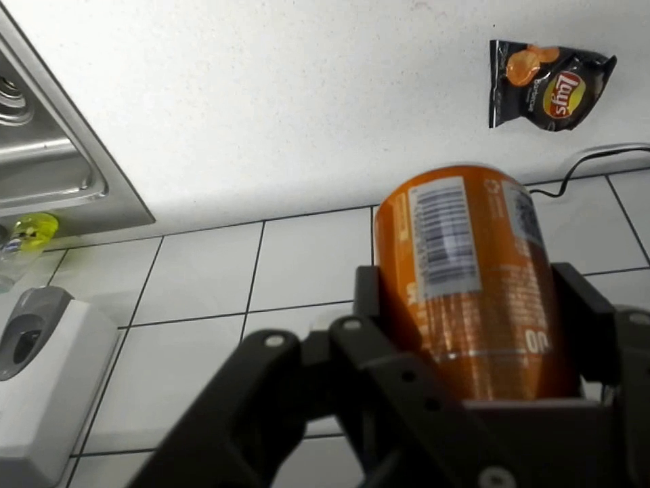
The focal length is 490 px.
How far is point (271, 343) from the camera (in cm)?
11.5
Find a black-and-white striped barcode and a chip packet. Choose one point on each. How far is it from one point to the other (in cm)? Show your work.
Black-and-white striped barcode: at (442, 238), depth ≈ 14.3 cm
Chip packet: at (548, 78), depth ≈ 66.4 cm
Gap in the image plane ≈ 30.3 cm
Depth gap = 66.4 - 14.3 = 52.1 cm
Distance = sqrt(gap in the image plane^2 + depth gap^2) = sqrt(30.3^2 + 52.1^2) = 60.3 cm
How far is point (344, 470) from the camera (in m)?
0.583
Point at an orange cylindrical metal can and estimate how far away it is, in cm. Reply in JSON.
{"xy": [469, 306], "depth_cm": 13.0}
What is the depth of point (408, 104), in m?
0.740
